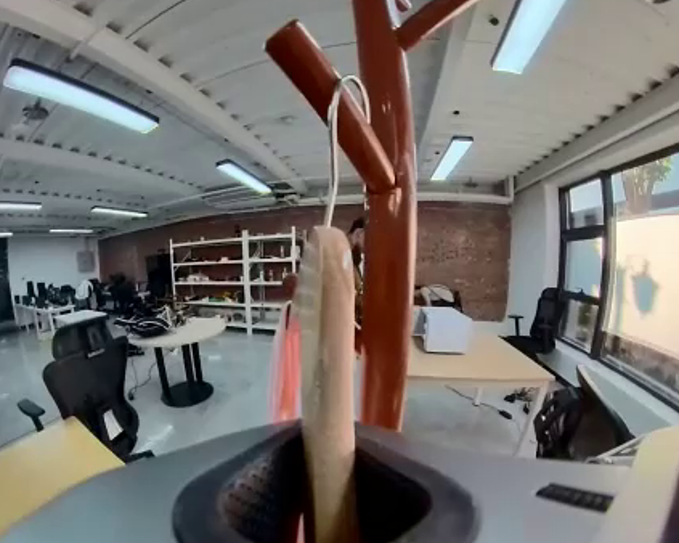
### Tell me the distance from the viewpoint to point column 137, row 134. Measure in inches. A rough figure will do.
81

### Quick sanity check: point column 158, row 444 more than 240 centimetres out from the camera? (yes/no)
no

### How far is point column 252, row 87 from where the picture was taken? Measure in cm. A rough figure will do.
184

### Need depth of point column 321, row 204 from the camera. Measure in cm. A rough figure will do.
466

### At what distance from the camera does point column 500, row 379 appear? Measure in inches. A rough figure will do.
48

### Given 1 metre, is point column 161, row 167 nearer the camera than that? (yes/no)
no

